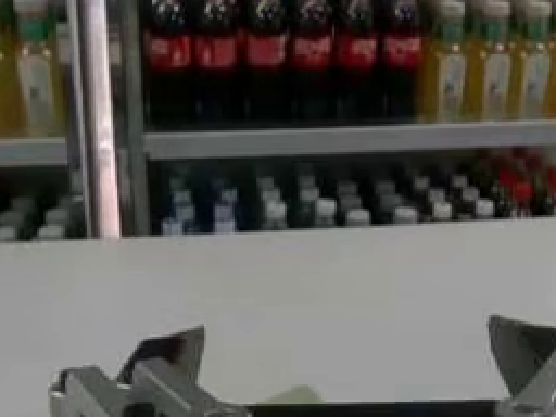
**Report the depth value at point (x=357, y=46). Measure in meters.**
Point (x=357, y=46) sits about 1.074 m away.

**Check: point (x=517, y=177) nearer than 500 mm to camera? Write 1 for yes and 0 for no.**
0

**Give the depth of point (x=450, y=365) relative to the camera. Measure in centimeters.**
Around 40.9 cm.

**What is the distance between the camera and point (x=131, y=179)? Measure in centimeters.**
104.2 cm.

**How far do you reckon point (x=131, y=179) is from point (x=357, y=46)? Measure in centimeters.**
Estimated: 39.0 cm.

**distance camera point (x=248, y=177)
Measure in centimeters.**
Estimated at 130.4 cm.

